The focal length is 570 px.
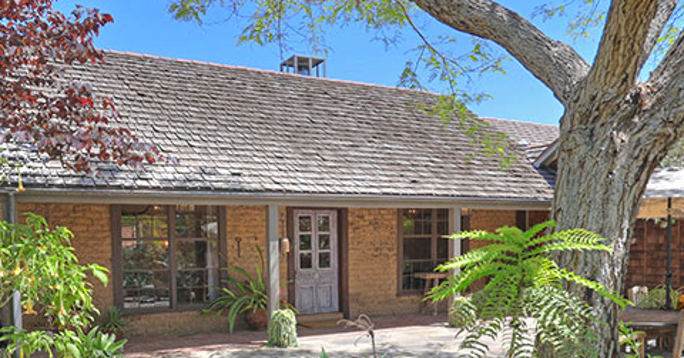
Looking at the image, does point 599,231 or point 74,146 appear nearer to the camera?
point 599,231

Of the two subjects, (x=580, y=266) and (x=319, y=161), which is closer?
(x=580, y=266)

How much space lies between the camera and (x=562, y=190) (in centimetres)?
344

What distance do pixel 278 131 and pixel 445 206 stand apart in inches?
143

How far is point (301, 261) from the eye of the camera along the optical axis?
11.4 meters

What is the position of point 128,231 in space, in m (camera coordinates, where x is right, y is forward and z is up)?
(-3.79, 9.65, -0.94)

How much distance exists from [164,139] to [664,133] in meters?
7.88

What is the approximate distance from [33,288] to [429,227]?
9.22 m

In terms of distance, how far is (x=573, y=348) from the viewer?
9.88ft

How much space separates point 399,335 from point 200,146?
4840mm

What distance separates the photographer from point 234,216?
34.9ft

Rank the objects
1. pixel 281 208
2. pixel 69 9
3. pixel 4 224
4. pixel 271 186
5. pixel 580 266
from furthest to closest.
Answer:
pixel 281 208, pixel 271 186, pixel 69 9, pixel 4 224, pixel 580 266

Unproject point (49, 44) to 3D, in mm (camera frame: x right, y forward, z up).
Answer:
(-3237, 6016, 1475)

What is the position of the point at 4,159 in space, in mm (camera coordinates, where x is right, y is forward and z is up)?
(-4240, 6717, 254)

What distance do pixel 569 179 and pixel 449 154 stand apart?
9949 millimetres

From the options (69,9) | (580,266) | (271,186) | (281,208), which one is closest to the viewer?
(580,266)

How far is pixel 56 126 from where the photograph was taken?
6312mm

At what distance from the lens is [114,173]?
8.08m

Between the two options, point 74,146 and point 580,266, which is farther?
point 74,146

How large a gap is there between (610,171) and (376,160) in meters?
8.56

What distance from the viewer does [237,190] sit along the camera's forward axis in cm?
895

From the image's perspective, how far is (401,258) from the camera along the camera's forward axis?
12.5 metres

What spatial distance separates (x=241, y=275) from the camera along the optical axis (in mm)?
10502
